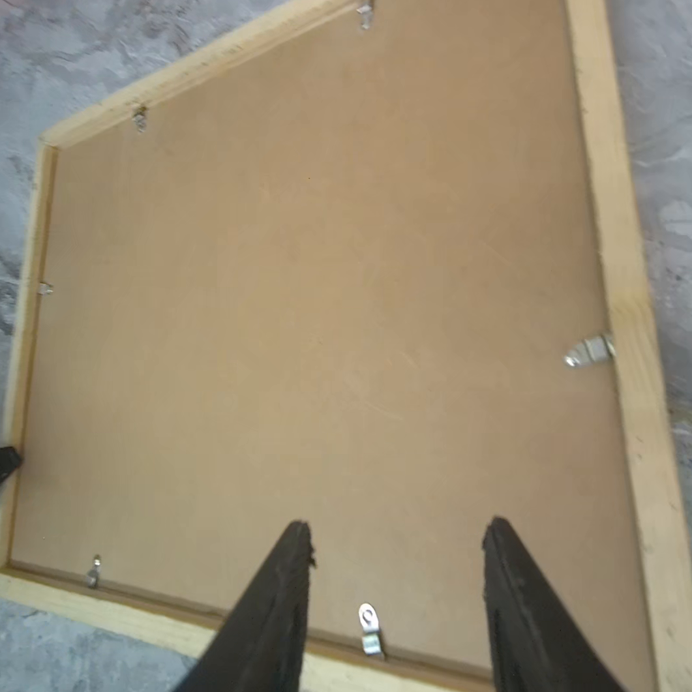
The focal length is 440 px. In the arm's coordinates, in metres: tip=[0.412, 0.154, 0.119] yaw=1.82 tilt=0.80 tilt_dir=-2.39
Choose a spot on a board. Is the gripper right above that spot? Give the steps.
Board: at (307, 284)
Where the gripper would land: (496, 474)
Offset right in the picture ≈ -0.098 m
Offset up in the picture ≈ 0.087 m
Picture right, in the arm's axes = (cos(yaw), sin(yaw)) = (cos(1.82), sin(1.82)) = (-0.247, 0.969)
Picture up, in the arm's axes = (-sin(yaw), cos(yaw)) = (-0.969, -0.247)
Move = offset right × picture right + offset up × picture up = -0.098 × (-0.247, 0.969) + 0.087 × (-0.969, -0.247) = (-0.060, -0.116) m
Target = tip + move = (0.412, 0.154) + (-0.060, -0.116) = (0.352, 0.038) m
Length of the move = √((-0.060)² + (-0.116)²) = 0.131 m
Lined up (within 0.02 m)? 0.131 ≥ 0.02, so no
